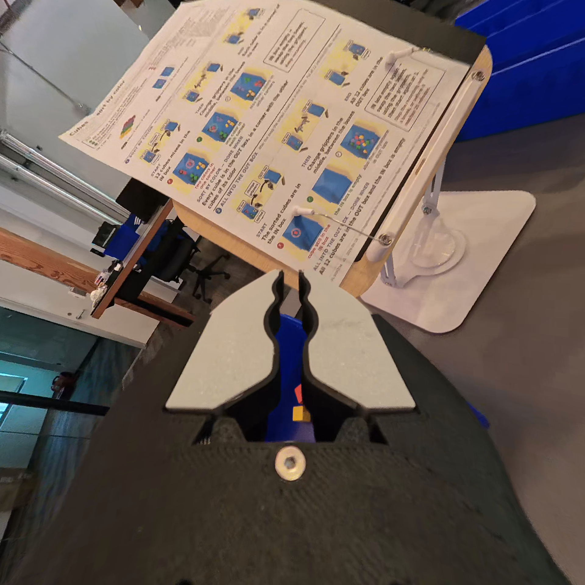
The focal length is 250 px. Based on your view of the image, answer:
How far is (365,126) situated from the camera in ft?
0.847

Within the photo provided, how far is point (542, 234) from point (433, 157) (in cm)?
19.2

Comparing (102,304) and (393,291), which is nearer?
(393,291)

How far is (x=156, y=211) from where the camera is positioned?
5.005ft

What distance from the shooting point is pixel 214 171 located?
261mm

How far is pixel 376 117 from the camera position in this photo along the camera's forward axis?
0.849ft

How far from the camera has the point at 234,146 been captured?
264mm

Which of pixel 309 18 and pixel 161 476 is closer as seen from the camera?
pixel 161 476

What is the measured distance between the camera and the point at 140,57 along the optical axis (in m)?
0.356

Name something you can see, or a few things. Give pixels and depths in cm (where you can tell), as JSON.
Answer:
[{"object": "blue box", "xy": [286, 354], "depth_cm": 44.4}, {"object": "instruction sheet", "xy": [269, 126], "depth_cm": 26.4}, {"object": "yellow cube", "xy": [300, 414]}, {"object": "red cube", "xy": [298, 392]}]

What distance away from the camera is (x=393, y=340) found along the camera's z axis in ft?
0.271

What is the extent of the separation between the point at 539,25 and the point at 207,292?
3010 millimetres

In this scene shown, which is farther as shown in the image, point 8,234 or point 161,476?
point 8,234

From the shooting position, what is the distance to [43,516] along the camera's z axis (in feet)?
10.275

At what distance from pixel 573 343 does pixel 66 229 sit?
4020 millimetres

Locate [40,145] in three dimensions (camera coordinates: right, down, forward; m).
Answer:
(-3.104, -1.816, 3.025)

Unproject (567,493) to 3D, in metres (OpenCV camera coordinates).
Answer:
(0.225, 0.165, 0.201)

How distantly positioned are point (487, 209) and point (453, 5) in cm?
351.4
